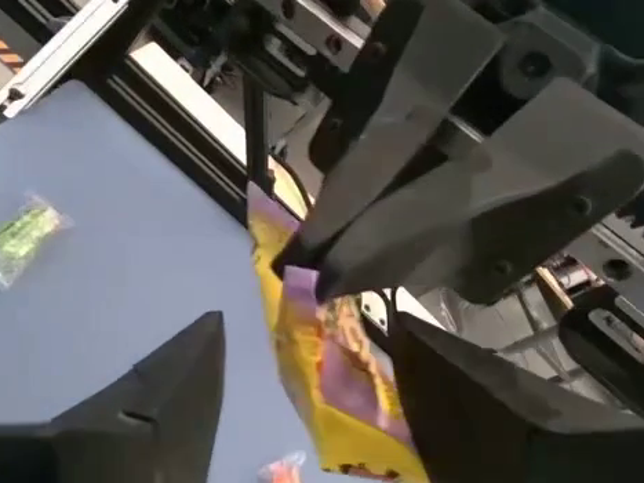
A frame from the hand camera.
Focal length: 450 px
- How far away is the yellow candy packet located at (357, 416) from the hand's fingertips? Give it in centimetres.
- approx. 2.6 cm
